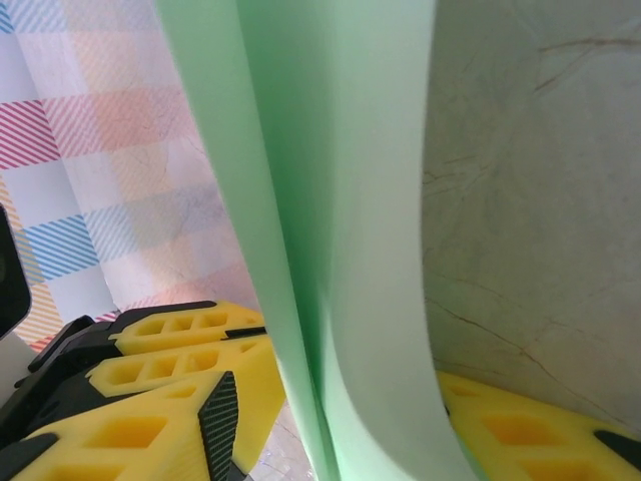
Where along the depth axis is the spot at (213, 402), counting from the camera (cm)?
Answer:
about 7.9 cm
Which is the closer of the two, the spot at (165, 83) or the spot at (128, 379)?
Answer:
the spot at (128, 379)
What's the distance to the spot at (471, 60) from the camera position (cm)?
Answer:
about 6.2 cm
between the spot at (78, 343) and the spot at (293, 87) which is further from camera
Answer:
the spot at (78, 343)
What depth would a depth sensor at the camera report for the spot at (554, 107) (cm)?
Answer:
about 5.5 cm
